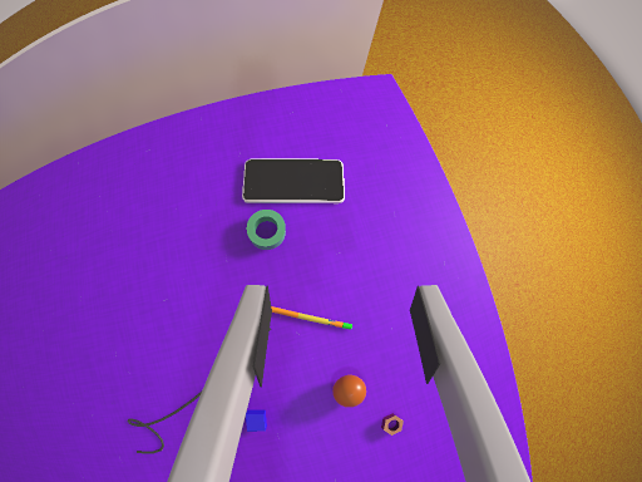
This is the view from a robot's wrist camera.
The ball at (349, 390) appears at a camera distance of 33.9 cm.
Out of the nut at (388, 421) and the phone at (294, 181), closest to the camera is the nut.
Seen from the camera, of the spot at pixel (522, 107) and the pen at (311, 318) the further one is the spot at pixel (522, 107).
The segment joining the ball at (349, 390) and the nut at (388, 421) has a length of 8.3 cm.
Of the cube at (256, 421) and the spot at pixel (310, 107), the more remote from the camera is the spot at pixel (310, 107).
